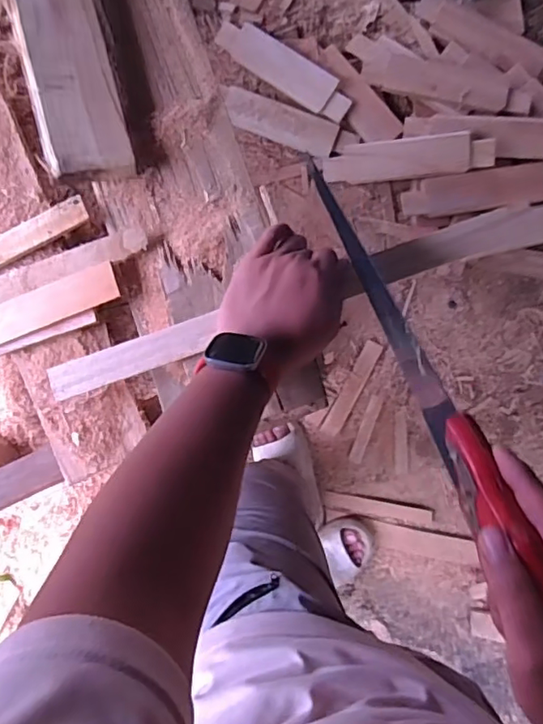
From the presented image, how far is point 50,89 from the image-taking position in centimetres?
54.0

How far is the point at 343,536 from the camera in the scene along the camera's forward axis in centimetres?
123.3

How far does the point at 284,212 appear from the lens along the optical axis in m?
1.261

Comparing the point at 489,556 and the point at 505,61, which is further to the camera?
the point at 505,61

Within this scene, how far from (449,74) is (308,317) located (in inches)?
38.34

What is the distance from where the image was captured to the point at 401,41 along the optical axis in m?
1.246

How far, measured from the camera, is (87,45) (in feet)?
1.814

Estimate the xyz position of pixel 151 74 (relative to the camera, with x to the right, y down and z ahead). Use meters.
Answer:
(-0.124, -0.298, 0.587)

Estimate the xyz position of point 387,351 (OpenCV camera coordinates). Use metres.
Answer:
(0.248, -0.023, 1.214)

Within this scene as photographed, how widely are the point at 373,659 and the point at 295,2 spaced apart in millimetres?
1322

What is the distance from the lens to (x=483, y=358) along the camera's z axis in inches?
48.58

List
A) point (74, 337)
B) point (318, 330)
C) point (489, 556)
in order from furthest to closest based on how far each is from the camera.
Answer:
point (74, 337) → point (318, 330) → point (489, 556)

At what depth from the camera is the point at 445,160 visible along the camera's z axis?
1.188m

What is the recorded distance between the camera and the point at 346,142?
123.5 cm

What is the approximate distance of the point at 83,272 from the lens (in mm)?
542

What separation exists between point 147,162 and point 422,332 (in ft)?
2.743

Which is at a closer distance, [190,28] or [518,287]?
[190,28]

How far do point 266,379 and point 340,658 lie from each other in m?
0.263

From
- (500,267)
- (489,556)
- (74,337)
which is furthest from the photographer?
(500,267)

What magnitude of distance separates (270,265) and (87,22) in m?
0.309

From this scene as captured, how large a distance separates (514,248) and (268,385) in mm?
957

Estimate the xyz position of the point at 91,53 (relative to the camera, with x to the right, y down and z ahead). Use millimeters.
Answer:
(-175, -300, 553)

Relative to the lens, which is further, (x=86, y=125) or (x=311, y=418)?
(x=311, y=418)
